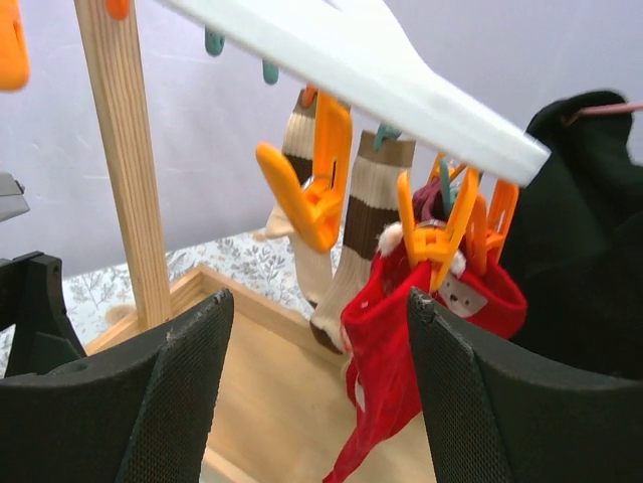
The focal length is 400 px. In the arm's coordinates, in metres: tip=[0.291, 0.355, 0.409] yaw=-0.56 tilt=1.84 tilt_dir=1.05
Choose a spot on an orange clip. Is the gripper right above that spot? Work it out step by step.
Orange clip: at (313, 206)
Going straight down, the gripper lands at: (318, 296)
Error right in the image ≈ -0.006 m
Error up in the image ≈ 0.012 m
Image right, in the arm's axes = (cos(yaw), sin(yaw)) = (cos(-0.56), sin(-0.56)) = (0.847, -0.531)
Image up, in the arm's axes = (-sin(yaw), cos(yaw)) = (0.531, 0.847)
Move = error right × image right + error up × image up = -0.006 × (0.847, -0.531) + 0.012 × (0.531, 0.847) = (0.001, 0.013) m
New position = tip + move = (0.291, 0.355) + (0.001, 0.013) = (0.292, 0.368) m
Distance to move = √(0.001² + 0.013²) = 0.013 m
Lined up (within 0.02 m)? 0.013 < 0.02, so yes
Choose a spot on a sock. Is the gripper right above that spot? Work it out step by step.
Sock: at (372, 211)
Going straight down, the gripper lands at: (318, 296)
Error right in the image ≈ 0.068 m
Error up in the image ≈ 0.253 m
Image right, in the arm's axes = (cos(yaw), sin(yaw)) = (cos(-0.56), sin(-0.56)) = (0.847, -0.531)
Image up, in the arm's axes = (-sin(yaw), cos(yaw)) = (0.531, 0.847)
Move = error right × image right + error up × image up = 0.068 × (0.847, -0.531) + 0.253 × (0.531, 0.847) = (0.192, 0.178) m
New position = tip + move = (0.291, 0.355) + (0.192, 0.178) = (0.483, 0.533) m
Distance to move = √(0.192² + 0.178²) = 0.262 m
Lined up (within 0.02 m)? 0.262 ≥ 0.02, so no
